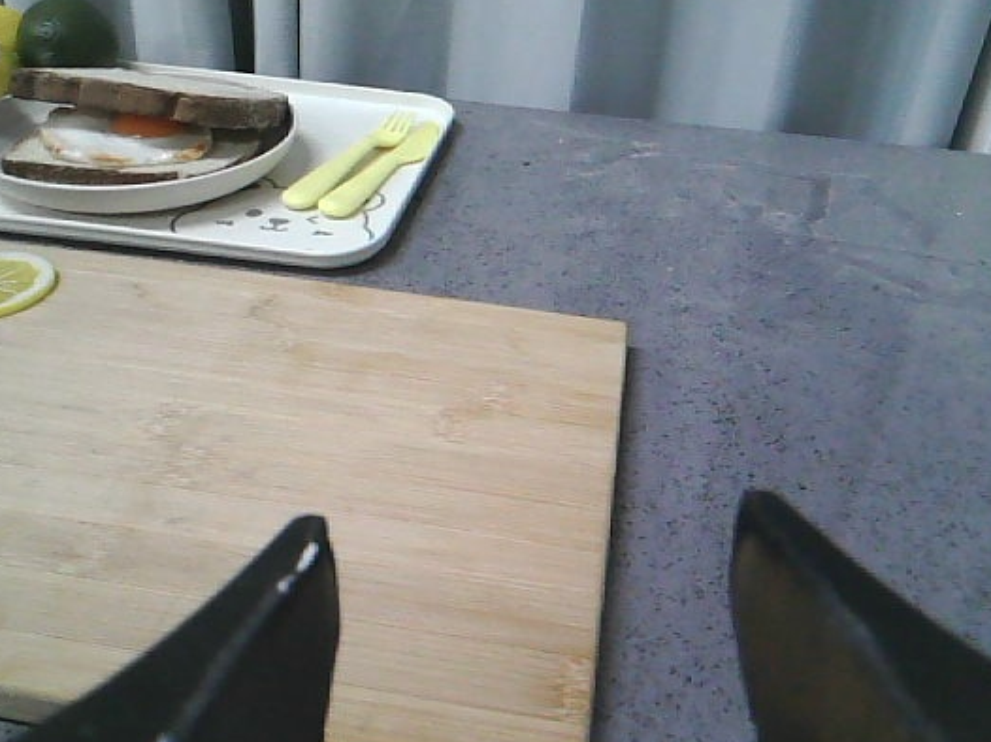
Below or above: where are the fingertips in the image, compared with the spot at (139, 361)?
below

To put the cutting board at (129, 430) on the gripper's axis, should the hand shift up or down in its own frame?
down

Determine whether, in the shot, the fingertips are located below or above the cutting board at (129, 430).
below

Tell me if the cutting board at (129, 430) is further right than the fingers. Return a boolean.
false

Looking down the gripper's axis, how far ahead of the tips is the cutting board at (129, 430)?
~221 millimeters

